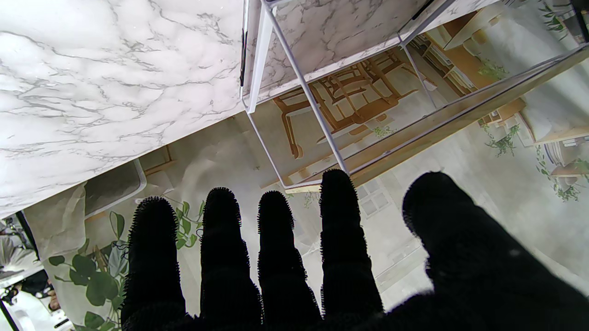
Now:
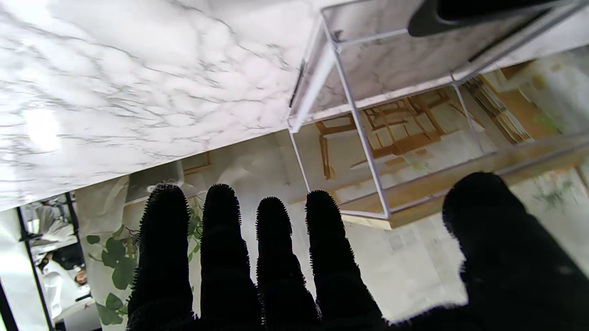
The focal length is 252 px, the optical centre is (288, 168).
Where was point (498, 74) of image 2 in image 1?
[442, 31]
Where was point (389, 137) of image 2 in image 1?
[350, 107]
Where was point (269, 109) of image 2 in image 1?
[219, 90]
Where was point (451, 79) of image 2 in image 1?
[398, 40]
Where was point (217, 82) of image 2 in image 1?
[151, 64]
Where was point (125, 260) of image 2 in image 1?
[98, 275]
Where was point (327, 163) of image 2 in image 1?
[293, 142]
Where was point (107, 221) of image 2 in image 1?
[69, 238]
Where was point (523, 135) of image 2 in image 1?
[471, 88]
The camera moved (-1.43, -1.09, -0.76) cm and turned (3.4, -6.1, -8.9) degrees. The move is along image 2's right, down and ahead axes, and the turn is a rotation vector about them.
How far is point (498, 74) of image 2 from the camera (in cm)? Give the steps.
In image 1: (442, 31)
Lens distortion: small
Without the rotation = (442, 31) rotated by (-3.4, 6.1, 8.9) degrees = (496, 68)
Parallax in y = 68 - 74 = -6 px, too small to triangulate
Estimated depth ~ 96.8 cm
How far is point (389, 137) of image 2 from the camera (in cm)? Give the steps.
In image 1: (350, 107)
Lens distortion: small
Without the rotation = (350, 107) rotated by (-3.4, 6.1, 8.9) degrees = (386, 133)
Parallax in y = 133 - 137 = -4 px, too small to triangulate
Estimated depth ~ 84.2 cm
